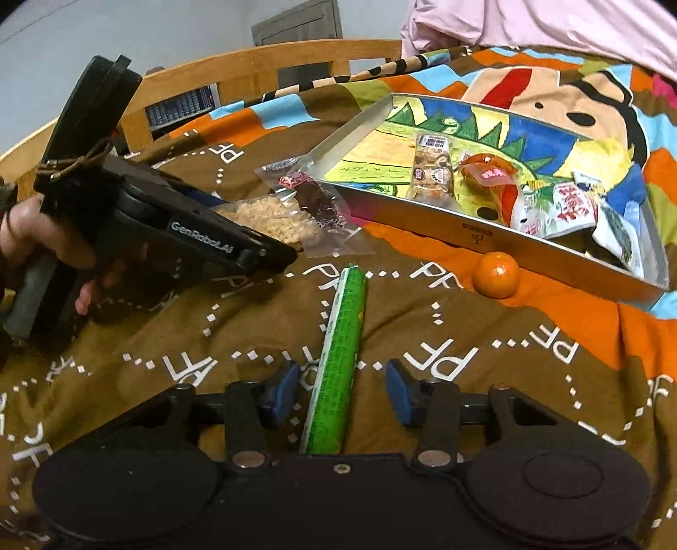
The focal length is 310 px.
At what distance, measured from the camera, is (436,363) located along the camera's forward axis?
0.517 feet

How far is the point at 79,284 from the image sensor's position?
15.1cm

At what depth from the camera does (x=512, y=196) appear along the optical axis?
0.696ft

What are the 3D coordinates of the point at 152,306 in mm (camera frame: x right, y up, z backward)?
(-141, -10, -203)

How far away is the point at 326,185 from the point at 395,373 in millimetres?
185

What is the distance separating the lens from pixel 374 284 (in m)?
0.201

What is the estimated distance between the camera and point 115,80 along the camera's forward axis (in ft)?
0.296

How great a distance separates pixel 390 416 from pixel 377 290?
0.085 meters

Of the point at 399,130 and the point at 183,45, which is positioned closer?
the point at 399,130

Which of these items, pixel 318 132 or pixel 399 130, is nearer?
pixel 318 132

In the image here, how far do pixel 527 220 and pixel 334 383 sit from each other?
206 millimetres

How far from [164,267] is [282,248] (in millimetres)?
102

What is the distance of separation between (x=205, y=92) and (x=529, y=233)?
2.165m

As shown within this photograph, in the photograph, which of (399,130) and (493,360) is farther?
(399,130)

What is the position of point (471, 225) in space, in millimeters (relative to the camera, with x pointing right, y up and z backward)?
(92, 48, -211)

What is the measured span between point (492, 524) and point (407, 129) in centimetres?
42.5

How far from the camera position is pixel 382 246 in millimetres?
234

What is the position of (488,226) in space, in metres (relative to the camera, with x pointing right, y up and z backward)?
(0.102, 0.046, -0.203)

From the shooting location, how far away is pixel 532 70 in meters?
0.344

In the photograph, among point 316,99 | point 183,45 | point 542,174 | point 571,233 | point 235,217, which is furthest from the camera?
point 183,45

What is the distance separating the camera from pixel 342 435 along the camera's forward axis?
130mm

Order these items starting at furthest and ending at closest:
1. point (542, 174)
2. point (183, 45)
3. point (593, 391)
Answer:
point (183, 45) > point (542, 174) > point (593, 391)

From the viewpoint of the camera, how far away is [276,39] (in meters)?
1.424
